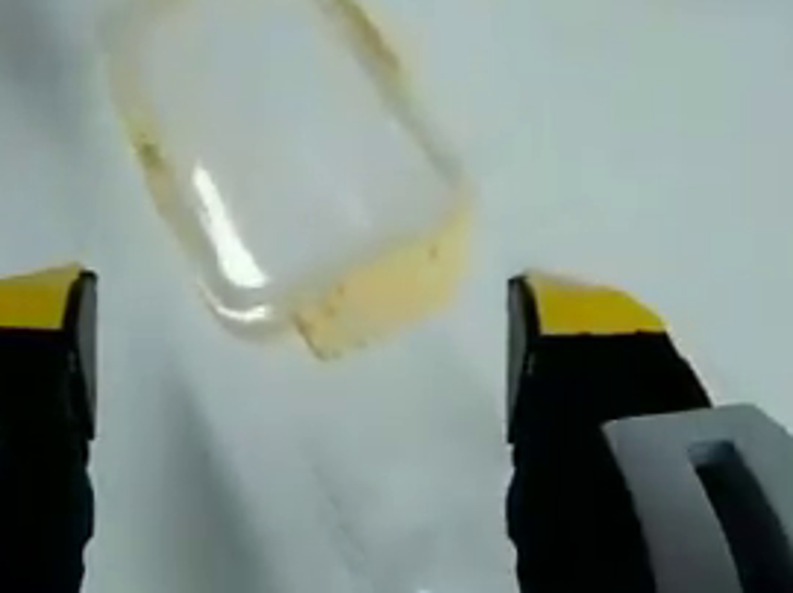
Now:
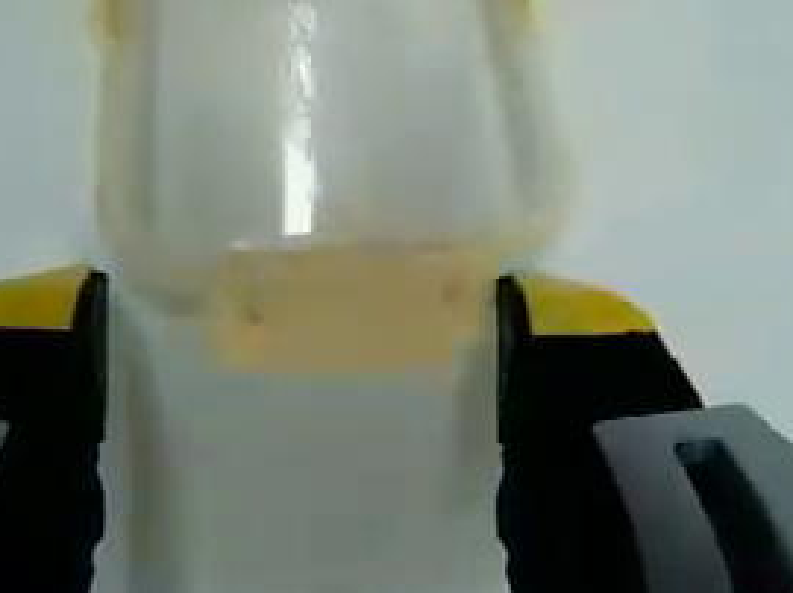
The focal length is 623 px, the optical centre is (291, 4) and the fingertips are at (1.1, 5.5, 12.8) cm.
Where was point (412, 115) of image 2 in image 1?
[364, 171]
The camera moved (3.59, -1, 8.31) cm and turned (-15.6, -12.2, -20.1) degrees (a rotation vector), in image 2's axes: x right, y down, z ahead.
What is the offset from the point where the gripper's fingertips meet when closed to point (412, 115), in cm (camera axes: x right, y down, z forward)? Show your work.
Match in image 1: (364, 171)
Lens distortion: too large to triangulate
Depth by eye ≈ 15.1 cm
Right of the camera = (x - centre x) * depth / focal length = (412 - 291) * 15.1 / 623 = 2.9 cm
Down from the camera = (y - centre y) * depth / focal length = (115 - 4) * 15.1 / 623 = 2.7 cm
Offset = (right, down, depth) - fingertips = (2.9, 2.7, 15.1) - (1.1, 5.5, 12.8) = (1.8, -2.8, 2.3) cm
Is that point where the fingertips would close? no
